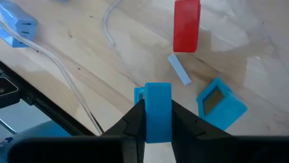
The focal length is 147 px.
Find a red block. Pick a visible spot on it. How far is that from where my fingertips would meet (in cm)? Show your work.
Where the fingertips would meet: at (158, 105), depth: about 10.9 cm
Red block: at (187, 26), depth: about 10.5 cm
Ahead = object depth - fingertip depth = 10.5 - 10.9 = -0.4 cm
Right of the fingertips: about 2.1 cm
Down from the fingertips: about -5.8 cm
Distance = sqrt(ahead^2 + right^2 + down^2) = sqrt((-0.4)^2 + 2.1^2 + (-5.8)^2) = 6.2 cm
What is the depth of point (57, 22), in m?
0.212
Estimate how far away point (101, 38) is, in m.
0.195
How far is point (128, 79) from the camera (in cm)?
19.7
